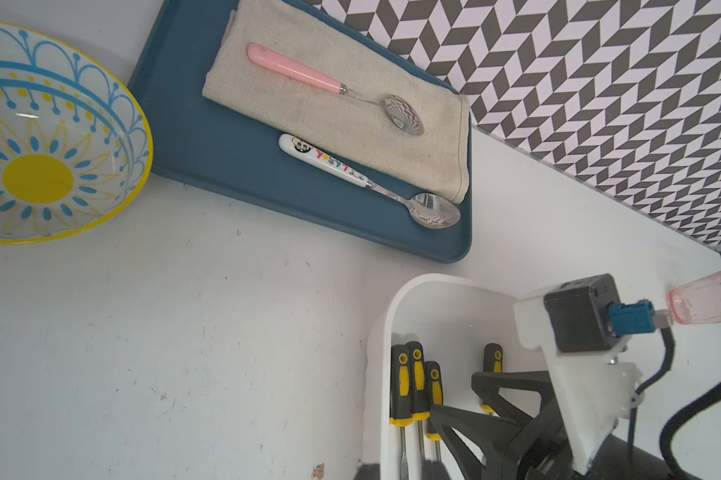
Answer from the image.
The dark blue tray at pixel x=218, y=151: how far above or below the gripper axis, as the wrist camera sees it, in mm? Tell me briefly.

51 millimetres up in the wrist view.

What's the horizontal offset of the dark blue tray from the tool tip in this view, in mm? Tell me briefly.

139 millimetres to the left or so.

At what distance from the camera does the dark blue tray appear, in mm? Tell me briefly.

288 millimetres or so.

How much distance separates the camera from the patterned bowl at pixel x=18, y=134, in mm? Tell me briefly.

224 millimetres, roughly.

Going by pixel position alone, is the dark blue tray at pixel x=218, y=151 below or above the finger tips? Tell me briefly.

In the picture, the dark blue tray at pixel x=218, y=151 is above the finger tips.

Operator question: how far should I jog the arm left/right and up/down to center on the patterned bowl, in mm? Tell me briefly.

Adjust 244 millimetres to the left and 69 millimetres up.

